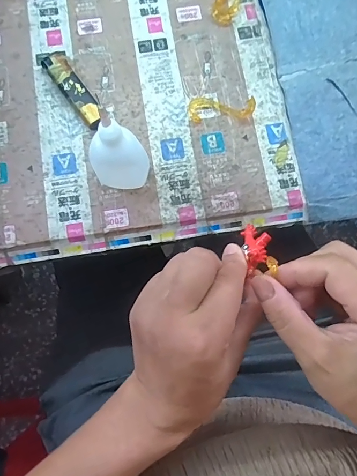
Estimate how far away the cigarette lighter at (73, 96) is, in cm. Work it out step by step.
Edge pixels: (47, 55), (98, 124)
Real size ≈ 7.7 cm
Size in the image = √((98 - 47)² + (124 - 55)²) = 86 px
Focal length ≈ 360 px
Depth = focal length × real size / size in the image = 360 × 7.7 / 86 = 32.2 cm
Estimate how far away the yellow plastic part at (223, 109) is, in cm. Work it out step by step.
Edge pixels: (187, 110), (254, 110)
Real size ≈ 6.1 cm
Size in the image = 254 - 187 = 67 px
Depth = focal length × real size / size in the image = 360 × 6.1 / 67 = 32.8 cm
